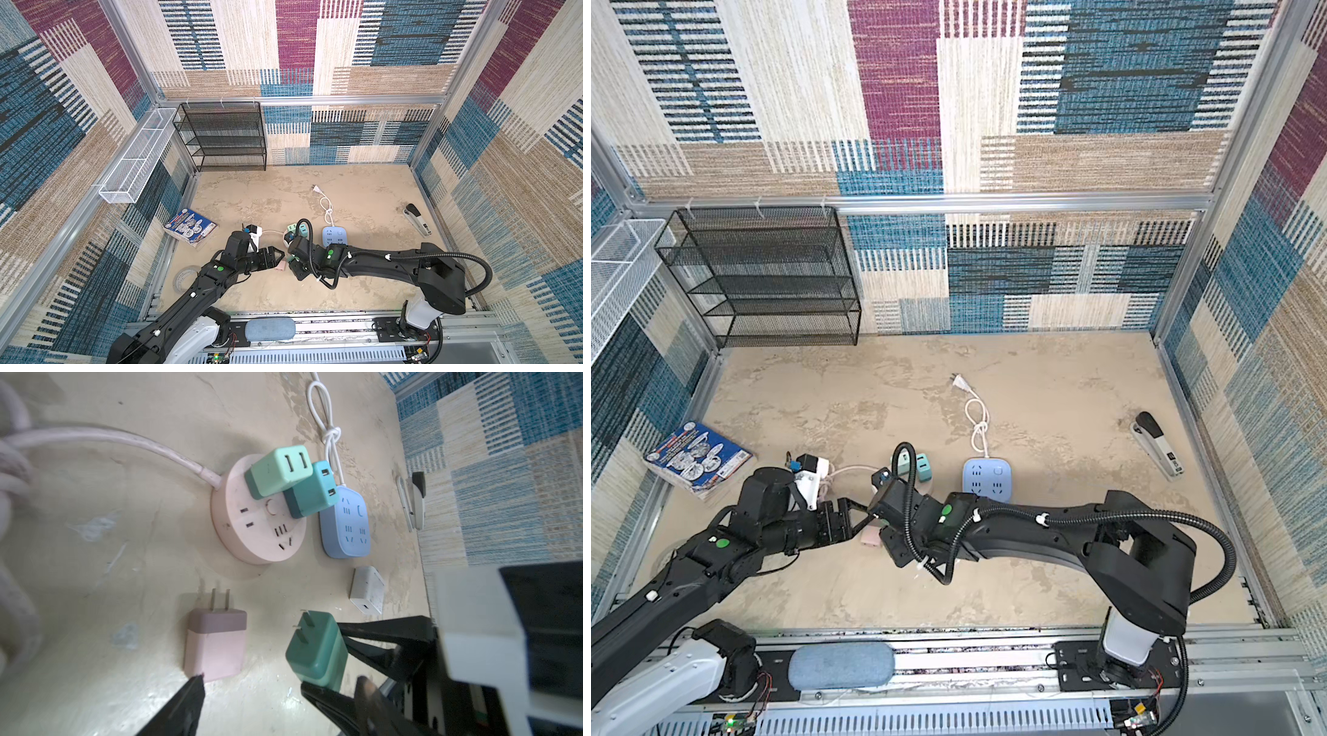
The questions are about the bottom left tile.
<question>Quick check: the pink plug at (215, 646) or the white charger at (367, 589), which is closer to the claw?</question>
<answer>pink plug</answer>
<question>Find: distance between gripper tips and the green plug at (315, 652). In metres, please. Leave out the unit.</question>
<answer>0.05</answer>
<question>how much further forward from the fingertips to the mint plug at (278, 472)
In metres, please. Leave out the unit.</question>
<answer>0.10</answer>
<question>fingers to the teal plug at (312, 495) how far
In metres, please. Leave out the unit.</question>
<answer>0.14</answer>
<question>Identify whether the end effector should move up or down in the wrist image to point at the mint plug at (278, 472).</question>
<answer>up</answer>
